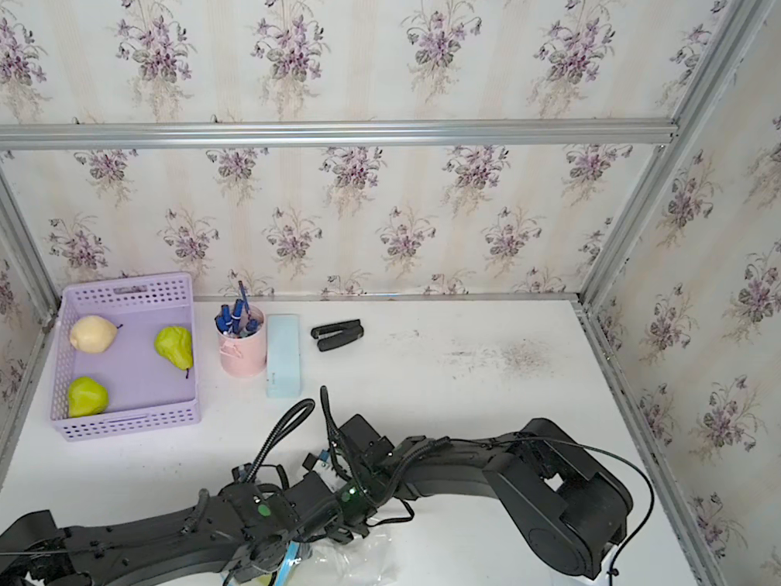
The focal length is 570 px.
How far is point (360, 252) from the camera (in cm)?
119.9
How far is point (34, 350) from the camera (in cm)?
119.3
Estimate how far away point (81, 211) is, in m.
1.10
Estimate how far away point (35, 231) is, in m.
1.12
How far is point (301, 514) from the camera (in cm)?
65.0
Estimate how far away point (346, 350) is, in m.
1.14
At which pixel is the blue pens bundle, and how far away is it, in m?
(239, 320), 1.075 m
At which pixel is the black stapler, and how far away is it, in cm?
(338, 333), 113.4 cm
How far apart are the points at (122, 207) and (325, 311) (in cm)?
46.6
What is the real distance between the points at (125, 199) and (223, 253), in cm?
21.7
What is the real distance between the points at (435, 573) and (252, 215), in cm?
72.4
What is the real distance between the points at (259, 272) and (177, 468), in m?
0.46
